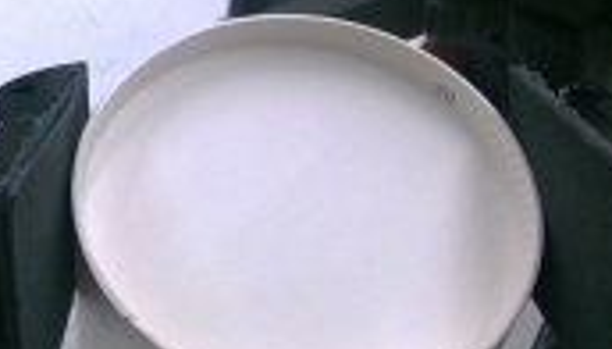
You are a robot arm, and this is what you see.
Can you tell how far pixel (489, 179) is from the camera? It's 3.8in away.
From the camera, how far is pixel (254, 162)? 3.7in or so.
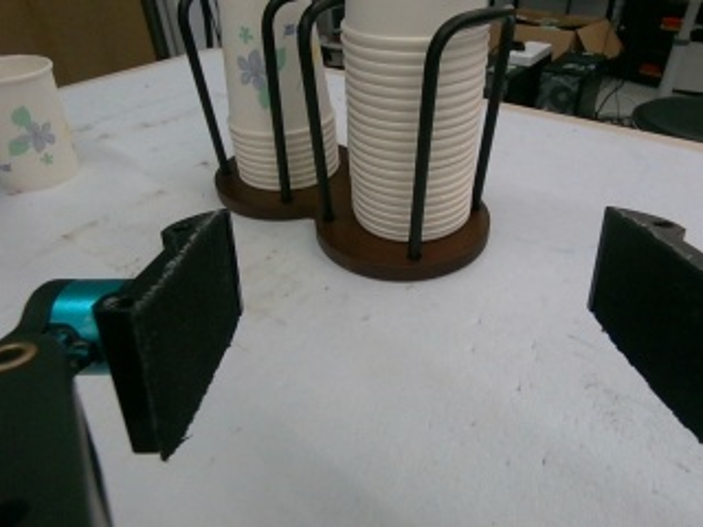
Can you tell how far pixel (629, 82) is from the camera? It's 80.6in away.
From the camera, how far is pixel (609, 178)? 13.3in or so.
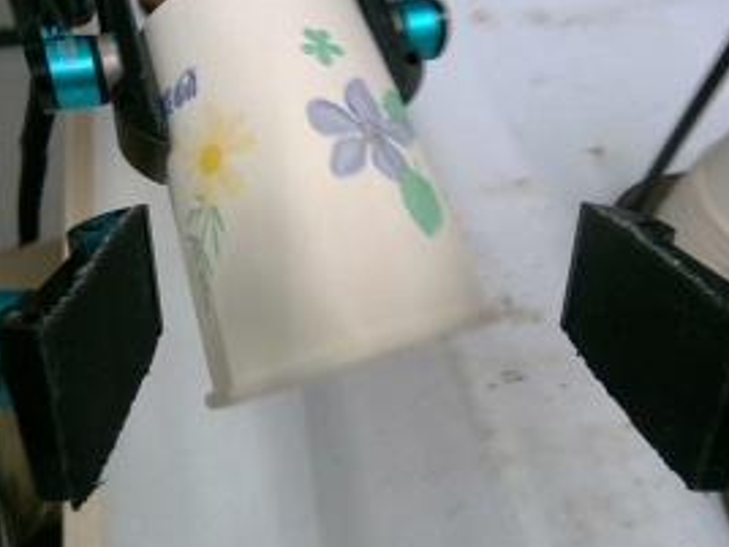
Can you tell how far pixel (667, 61) is from the camera? It's 14.6in away.
From the camera, how far is pixel (265, 232)? 4.5in or so.
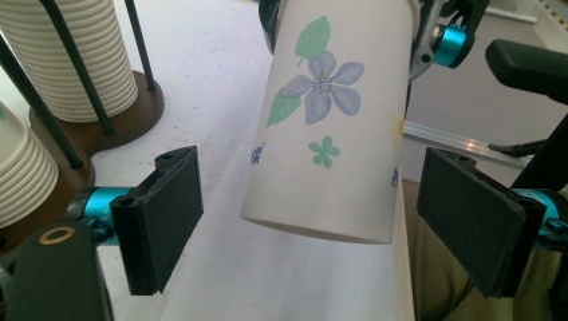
Can you tell how far pixel (142, 240) is from the camera? It's 2.6in away.
From the camera, how far is pixel (118, 82)? 9.3in or so.
